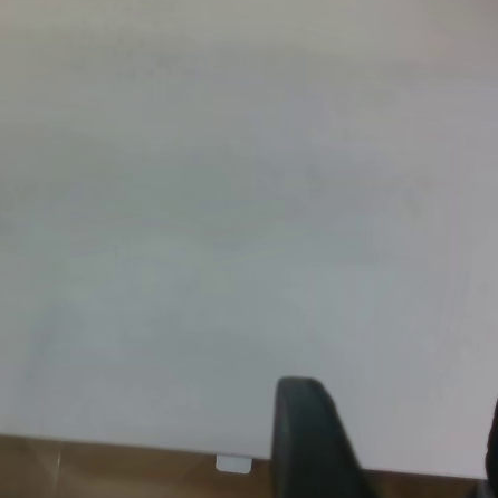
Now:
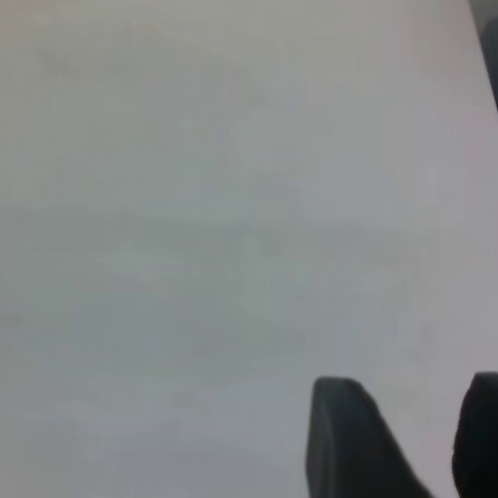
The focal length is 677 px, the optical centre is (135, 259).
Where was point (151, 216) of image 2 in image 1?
[159, 85]
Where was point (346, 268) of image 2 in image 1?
[373, 148]
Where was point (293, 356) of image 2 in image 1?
[308, 245]
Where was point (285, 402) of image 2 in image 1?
[297, 294]
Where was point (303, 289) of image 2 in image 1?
[324, 171]
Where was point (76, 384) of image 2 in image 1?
[78, 272]
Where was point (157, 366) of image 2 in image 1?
[164, 254]
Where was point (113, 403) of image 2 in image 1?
[116, 293]
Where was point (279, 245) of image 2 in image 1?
[301, 120]
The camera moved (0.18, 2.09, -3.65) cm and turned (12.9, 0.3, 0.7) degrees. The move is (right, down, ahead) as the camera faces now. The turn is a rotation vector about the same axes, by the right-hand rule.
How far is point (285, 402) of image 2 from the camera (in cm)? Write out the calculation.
Same point in image 1: (297, 294)
Lens distortion: small
Corrected for the turn = (297, 294) rotated by (-12.9, -0.3, -0.7) degrees = (301, 449)
Parallax in y = 449 - 402 = 47 px
Pixels from centre = 449 - 259 = 190 px
Depth = (focal length × move down - pixels from centre × move ahead) / parallax = (677 × 2.09 - 190 × (-3.65)) / 47 = (1414.93 - (-693.5)) / 47 = 2108.43 / 47 = 44.9 cm
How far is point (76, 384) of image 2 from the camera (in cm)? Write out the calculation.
Same point in image 1: (78, 272)
Lens distortion: small
Corrected for the turn = (78, 272) rotated by (-12.9, -0.3, -0.7) degrees = (74, 429)
Parallax in y = 429 - 384 = 45 px
Pixels from centre = 429 - 259 = 170 px
Depth = (focal length × move down - pixels from centre × move ahead) / parallax = (677 × 2.09 - 170 × (-3.65)) / 45 = (1414.93 - (-620.5)) / 45 = 2035.43 / 45 = 45.2 cm
